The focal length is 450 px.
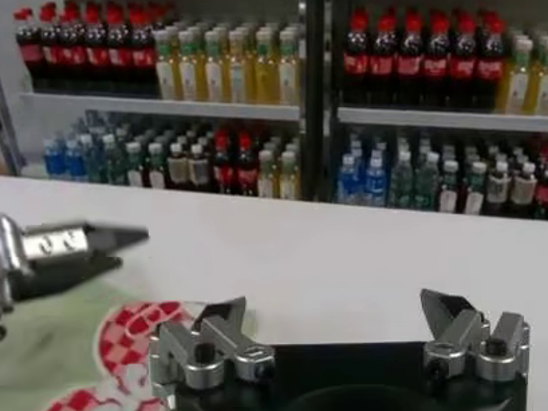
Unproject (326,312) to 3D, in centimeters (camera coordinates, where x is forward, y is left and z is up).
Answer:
(40.5, -4.9, -9.8)

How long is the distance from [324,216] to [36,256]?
39.2 cm

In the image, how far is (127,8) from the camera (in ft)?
5.002

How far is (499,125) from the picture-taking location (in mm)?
1135

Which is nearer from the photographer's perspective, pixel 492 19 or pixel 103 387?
pixel 103 387

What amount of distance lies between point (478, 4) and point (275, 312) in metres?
1.307

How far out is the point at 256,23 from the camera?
4.465 feet

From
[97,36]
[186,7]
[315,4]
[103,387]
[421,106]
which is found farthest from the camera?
[186,7]

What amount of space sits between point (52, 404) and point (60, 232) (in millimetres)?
194

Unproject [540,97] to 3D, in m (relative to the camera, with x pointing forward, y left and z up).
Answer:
(1.097, -0.703, 0.287)

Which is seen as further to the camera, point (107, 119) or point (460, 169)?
point (107, 119)

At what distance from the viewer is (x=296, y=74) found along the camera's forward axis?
1.244 metres

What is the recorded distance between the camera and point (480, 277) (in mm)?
434

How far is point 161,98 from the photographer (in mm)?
1372

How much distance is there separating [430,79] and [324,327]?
0.969 metres

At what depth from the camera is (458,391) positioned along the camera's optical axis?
0.144 meters

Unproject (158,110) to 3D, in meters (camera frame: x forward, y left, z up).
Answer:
(1.365, 0.336, 0.281)

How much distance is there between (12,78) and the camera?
2.159m

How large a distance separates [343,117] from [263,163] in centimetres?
29.5

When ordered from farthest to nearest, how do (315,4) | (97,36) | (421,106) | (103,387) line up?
(97,36) → (421,106) → (315,4) → (103,387)

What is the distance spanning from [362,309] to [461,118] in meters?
0.907

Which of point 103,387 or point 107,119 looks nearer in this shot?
point 103,387

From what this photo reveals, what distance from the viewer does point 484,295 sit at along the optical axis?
411 mm
